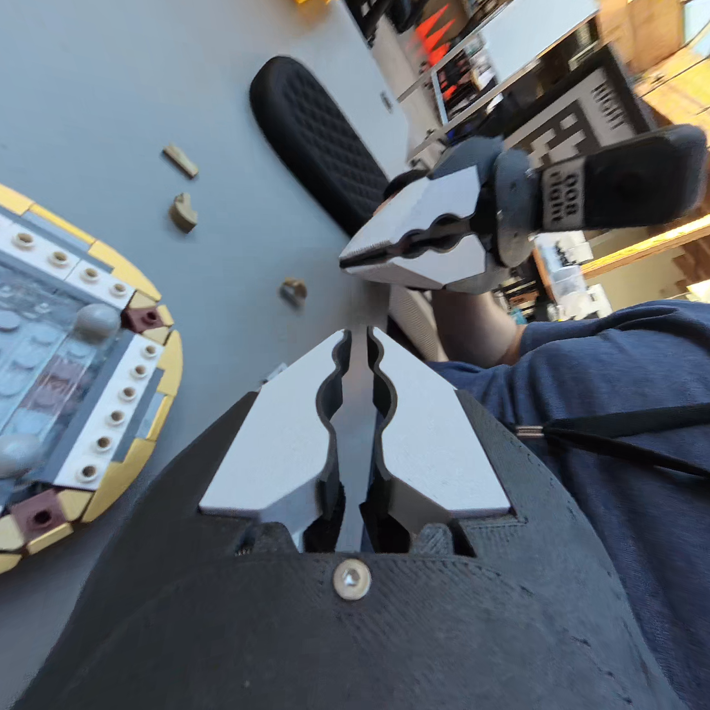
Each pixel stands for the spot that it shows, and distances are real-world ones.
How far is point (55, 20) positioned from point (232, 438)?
7.79 inches

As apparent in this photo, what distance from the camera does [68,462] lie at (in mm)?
86

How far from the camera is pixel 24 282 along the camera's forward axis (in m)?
0.09

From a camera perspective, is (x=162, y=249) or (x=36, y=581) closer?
(x=36, y=581)

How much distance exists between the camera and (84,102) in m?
0.14

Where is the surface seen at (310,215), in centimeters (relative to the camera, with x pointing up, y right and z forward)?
(10.8, -3.3, 24.6)

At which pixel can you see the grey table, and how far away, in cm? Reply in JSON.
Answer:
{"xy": [87, 106], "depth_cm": 13.8}

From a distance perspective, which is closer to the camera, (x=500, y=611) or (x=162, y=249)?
(x=500, y=611)

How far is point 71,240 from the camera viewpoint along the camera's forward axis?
103 mm

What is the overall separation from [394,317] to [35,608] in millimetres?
395

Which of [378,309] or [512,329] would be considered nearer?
[378,309]

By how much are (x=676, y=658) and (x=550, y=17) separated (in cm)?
331.7

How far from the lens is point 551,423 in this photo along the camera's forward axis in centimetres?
20.9

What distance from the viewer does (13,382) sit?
83 mm

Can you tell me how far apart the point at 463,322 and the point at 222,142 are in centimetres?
29.6

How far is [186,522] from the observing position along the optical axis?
6.3cm

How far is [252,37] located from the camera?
25.7 centimetres

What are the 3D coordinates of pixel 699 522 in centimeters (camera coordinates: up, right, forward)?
(-8.3, 17.1, 15.1)
